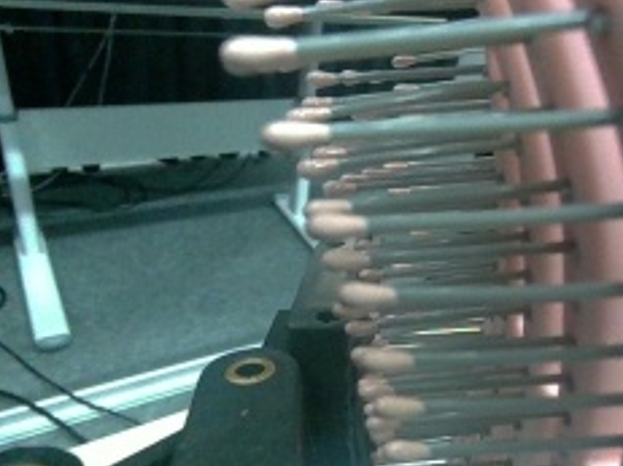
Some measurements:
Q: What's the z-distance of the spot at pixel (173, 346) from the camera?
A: About 1.39 metres from the camera.
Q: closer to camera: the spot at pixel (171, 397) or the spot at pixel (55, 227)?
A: Going with the spot at pixel (171, 397).
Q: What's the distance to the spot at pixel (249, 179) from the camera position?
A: The depth is 2.13 metres.
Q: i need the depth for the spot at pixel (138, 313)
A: Close to 1.47 metres.
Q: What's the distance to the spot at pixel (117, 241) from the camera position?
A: That's 1.74 metres.
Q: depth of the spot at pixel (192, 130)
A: It's about 1.68 metres away.
